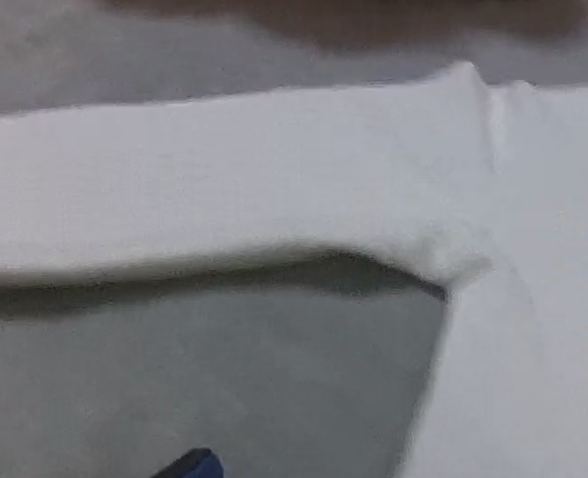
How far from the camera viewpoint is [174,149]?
26.0cm

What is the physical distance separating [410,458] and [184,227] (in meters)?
0.110

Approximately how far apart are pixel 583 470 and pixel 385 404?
59 mm

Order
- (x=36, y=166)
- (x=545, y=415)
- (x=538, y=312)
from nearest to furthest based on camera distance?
(x=545, y=415) < (x=538, y=312) < (x=36, y=166)

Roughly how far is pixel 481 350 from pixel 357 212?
0.069 meters

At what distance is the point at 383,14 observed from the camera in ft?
1.260

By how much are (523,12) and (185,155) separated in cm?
26.1

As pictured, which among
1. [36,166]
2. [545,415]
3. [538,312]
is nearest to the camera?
[545,415]

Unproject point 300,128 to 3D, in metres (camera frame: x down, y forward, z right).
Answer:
(-0.044, 0.271, 0.002)

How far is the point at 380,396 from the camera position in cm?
19.0

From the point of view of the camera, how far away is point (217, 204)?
0.239 m

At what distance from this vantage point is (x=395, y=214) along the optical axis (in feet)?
0.772

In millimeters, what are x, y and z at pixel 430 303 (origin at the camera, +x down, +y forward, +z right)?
(21, 218, 44)

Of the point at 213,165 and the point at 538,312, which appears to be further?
the point at 213,165

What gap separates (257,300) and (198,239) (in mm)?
30

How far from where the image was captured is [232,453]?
0.176 m

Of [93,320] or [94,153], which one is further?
[94,153]

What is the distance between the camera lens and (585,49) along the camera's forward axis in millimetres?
370

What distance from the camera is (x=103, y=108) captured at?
0.918 ft

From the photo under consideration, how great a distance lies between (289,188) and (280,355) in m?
0.069

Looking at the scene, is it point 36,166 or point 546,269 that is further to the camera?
point 36,166

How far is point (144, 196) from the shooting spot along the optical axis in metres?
0.241

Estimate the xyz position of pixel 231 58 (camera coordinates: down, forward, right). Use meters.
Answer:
(-0.091, 0.333, -0.033)
